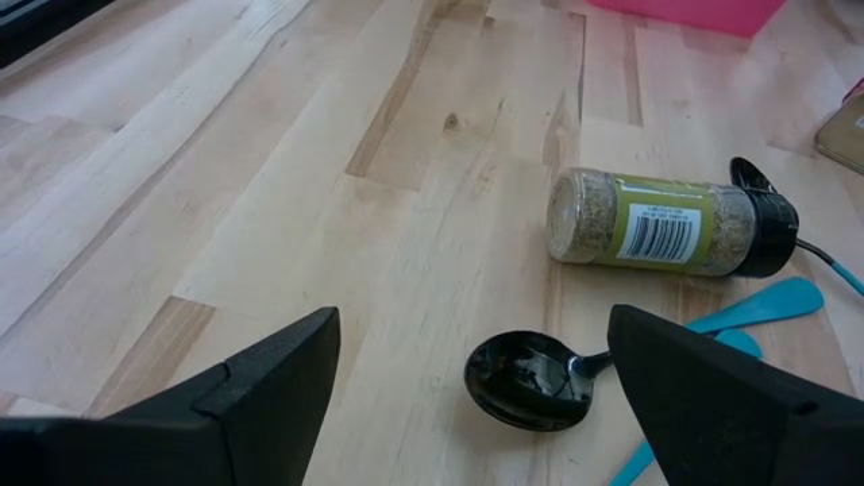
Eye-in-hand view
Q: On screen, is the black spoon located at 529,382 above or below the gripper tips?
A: below
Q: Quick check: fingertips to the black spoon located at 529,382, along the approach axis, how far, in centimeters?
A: 3.4
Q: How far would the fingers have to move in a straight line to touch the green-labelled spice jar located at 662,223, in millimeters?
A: 124
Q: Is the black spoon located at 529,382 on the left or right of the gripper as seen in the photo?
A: right
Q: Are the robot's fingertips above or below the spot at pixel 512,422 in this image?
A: above
